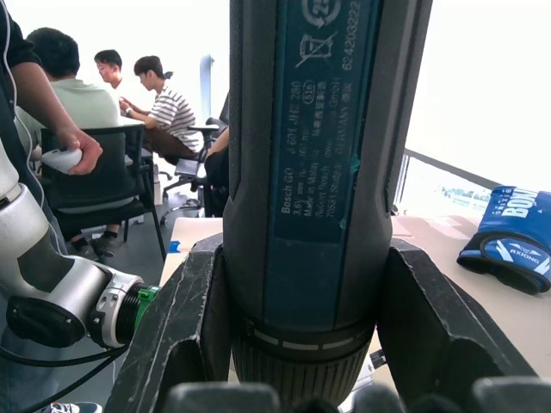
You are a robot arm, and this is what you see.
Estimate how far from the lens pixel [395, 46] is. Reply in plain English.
2.2 inches.
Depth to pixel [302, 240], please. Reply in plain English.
Roughly 2.5 inches from the viewpoint.
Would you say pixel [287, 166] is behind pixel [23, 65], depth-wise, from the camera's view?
No.
